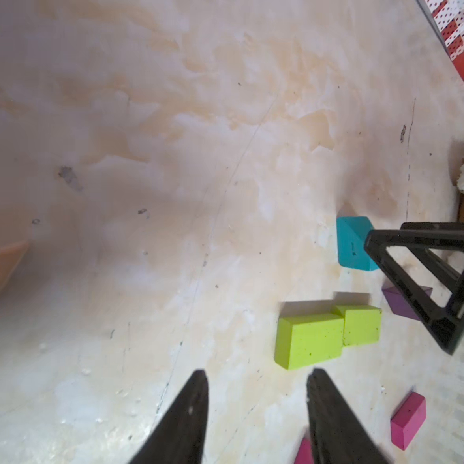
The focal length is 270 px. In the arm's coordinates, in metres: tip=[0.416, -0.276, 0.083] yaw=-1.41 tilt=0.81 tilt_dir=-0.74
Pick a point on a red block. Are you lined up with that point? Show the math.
Red block: pixel (406, 421)
Where the gripper would land if lowered straight down: (179, 333)
Gap right in the picture ≈ 0.262 m
Gap up in the picture ≈ -0.150 m
Picture right, in the arm's axes = (cos(yaw), sin(yaw)) = (cos(-1.41), sin(-1.41)) = (0.160, -0.987)
Picture up, in the arm's axes = (-sin(yaw), cos(yaw)) = (0.987, 0.160)
Move = gap right · picture right + gap up · picture up = 0.262 · (0.160, -0.987) + (-0.150) · (0.987, 0.160) = (-0.106, -0.283) m
Goal = tip + move = (0.416, -0.276) + (-0.106, -0.283) = (0.310, -0.559) m
Length of the move = √((-0.106)² + (-0.283)²) = 0.302 m
Lined up (within 0.02 m)? 0.302 ≥ 0.02, so no
